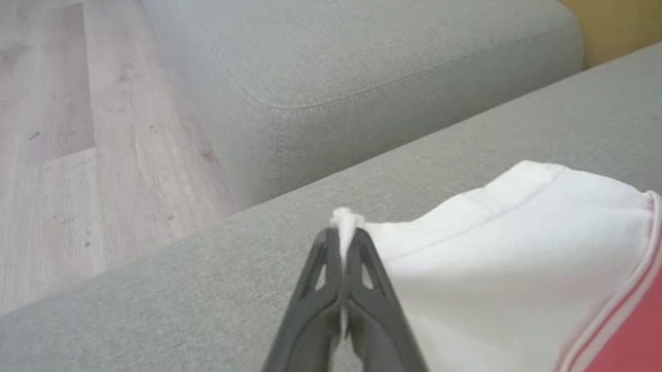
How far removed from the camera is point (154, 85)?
117.5 centimetres

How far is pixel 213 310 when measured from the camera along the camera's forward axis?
0.22m

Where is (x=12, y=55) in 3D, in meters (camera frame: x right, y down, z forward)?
(-1.167, -0.480, 1.414)

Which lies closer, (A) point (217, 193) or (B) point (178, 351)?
(B) point (178, 351)

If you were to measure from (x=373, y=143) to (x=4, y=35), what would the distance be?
6.050ft

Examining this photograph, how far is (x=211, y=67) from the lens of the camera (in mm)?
542

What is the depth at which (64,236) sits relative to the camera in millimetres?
759

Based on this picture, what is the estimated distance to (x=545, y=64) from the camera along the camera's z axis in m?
0.56

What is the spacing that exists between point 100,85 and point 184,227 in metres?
0.73

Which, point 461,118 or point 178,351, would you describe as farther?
point 461,118

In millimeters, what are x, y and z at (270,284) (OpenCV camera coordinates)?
(-36, 59, 226)

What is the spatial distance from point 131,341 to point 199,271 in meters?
0.06

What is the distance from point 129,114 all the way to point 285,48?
75.9cm

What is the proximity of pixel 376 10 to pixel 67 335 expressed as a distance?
1.676 feet

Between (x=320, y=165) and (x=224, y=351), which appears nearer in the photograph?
(x=224, y=351)

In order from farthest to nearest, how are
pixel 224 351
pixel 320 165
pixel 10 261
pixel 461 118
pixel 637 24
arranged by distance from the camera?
pixel 10 261 > pixel 637 24 > pixel 461 118 > pixel 320 165 > pixel 224 351

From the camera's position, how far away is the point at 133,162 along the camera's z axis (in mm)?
913

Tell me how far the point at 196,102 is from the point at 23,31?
1.49 metres

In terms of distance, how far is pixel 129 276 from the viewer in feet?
0.84

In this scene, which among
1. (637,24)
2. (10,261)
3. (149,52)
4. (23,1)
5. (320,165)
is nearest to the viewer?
(320,165)

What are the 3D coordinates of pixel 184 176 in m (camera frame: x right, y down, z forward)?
(-0.327, -0.021, 0.869)

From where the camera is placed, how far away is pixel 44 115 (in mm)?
1094

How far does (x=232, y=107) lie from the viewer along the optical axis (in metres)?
0.49
